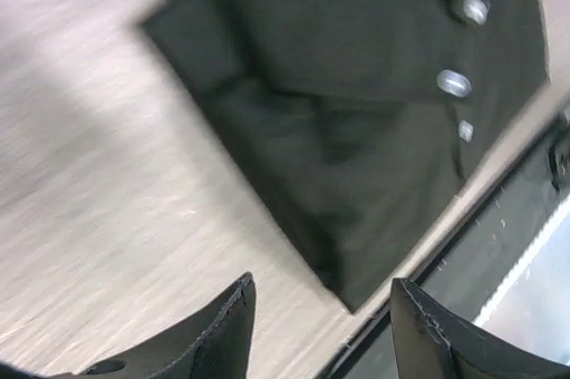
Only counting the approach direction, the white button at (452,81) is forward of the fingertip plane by 11.7 cm.
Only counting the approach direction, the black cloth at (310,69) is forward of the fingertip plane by 10.3 cm.
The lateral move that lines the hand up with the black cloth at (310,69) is 0.7 cm left.
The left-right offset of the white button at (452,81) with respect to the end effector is 6.3 cm right.
